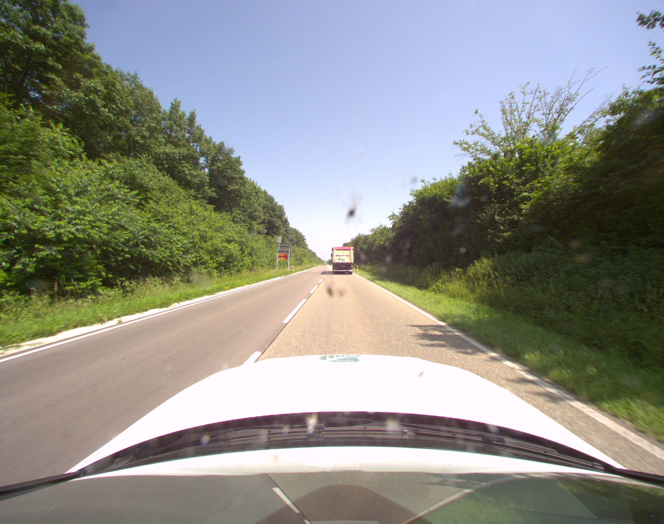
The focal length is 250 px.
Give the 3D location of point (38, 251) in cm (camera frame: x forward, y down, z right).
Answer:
(852, -32, -1024)

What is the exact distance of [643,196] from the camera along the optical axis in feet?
20.2

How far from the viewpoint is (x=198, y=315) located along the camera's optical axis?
711 cm

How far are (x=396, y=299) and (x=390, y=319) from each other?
12.0ft

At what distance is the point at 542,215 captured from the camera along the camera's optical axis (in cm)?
876

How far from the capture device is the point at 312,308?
8.23m

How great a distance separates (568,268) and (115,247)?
56.8ft

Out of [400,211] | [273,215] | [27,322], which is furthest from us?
[273,215]

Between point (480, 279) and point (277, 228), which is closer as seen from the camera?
point (480, 279)

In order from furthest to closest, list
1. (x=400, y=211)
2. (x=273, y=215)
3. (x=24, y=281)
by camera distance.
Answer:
(x=273, y=215)
(x=400, y=211)
(x=24, y=281)

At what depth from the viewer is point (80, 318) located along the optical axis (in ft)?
19.9

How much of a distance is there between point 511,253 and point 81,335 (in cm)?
1340

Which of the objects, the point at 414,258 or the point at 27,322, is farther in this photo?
the point at 414,258

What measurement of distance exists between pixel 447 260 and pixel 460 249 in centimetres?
202

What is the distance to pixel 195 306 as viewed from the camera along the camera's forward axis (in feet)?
28.2

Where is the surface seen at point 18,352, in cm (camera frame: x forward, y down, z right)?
(430, 157, -551)

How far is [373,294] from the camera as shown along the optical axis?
1151 centimetres

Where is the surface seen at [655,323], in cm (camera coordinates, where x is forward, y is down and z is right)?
(435, 109, 559)

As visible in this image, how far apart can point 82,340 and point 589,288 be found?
10.9 m

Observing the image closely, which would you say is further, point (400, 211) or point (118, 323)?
point (400, 211)

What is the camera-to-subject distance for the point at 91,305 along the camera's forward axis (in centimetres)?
817

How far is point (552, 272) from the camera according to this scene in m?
6.90

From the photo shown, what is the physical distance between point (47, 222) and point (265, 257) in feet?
94.2
